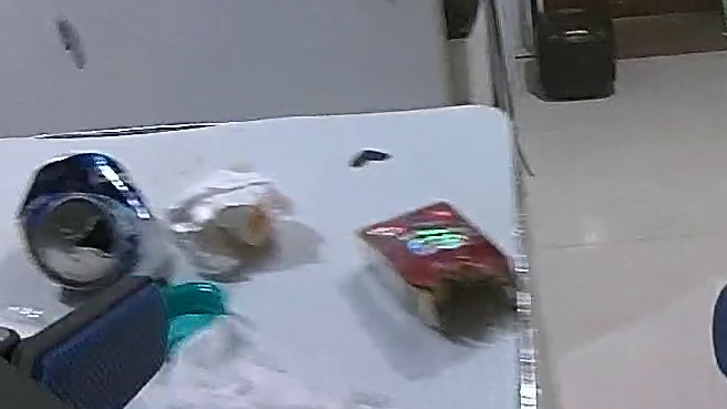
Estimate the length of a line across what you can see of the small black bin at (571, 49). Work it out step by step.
Actual span ≈ 25.7 cm
Edge pixels: (536, 55), (616, 55)
Span in the image = 616 − 536 = 80 px
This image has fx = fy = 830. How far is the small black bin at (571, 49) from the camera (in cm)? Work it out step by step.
Depth = focal length × actual span ÷ span in the image = 830 × 25.7 ÷ 80 = 266.6 cm
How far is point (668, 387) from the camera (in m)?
1.35
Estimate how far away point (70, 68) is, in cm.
123.6
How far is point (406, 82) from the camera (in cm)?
120.9
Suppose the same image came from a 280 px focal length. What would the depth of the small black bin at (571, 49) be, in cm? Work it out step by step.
Depth = focal length × actual span ÷ span in the image = 280 × 25.7 ÷ 80 = 90.0 cm
